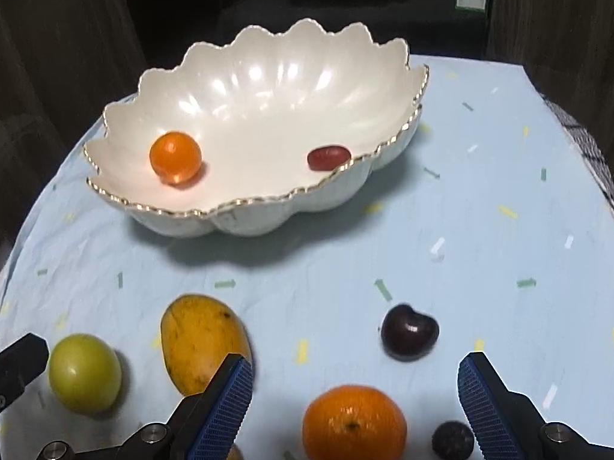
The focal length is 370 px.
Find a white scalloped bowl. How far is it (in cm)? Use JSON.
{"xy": [252, 222], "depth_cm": 19.8}
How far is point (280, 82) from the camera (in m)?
0.351
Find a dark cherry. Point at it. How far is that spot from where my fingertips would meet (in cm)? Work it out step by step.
Where the fingertips would meet: at (356, 361), depth: about 12.9 cm
Dark cherry: at (410, 330), depth: about 18.2 cm
Ahead = object depth - fingertip depth = 18.2 - 12.9 = 5.3 cm
Right of the fingertips: about 2.7 cm
Down from the fingertips: about -0.1 cm
Straight-line distance = sqrt(ahead^2 + right^2 + down^2) = sqrt(5.3^2 + 2.7^2 + (-0.1)^2) = 5.9 cm
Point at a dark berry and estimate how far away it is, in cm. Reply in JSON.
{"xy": [453, 439], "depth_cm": 15.6}
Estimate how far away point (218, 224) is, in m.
0.193
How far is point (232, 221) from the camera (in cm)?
19.2
